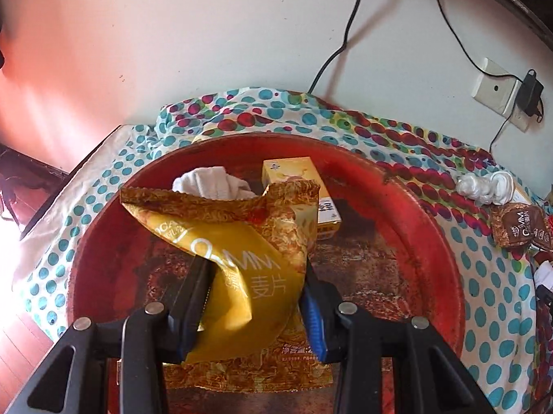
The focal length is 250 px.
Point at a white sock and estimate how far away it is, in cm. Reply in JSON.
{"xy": [210, 183], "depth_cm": 20.6}
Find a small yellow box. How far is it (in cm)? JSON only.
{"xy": [295, 172], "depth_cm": 24.0}
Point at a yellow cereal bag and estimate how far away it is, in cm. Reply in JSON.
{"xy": [238, 257], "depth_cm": 9.0}
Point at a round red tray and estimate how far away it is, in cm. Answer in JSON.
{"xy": [434, 238], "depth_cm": 19.1}
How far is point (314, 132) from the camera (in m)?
0.35
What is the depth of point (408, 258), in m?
0.21
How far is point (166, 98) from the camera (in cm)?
51.2
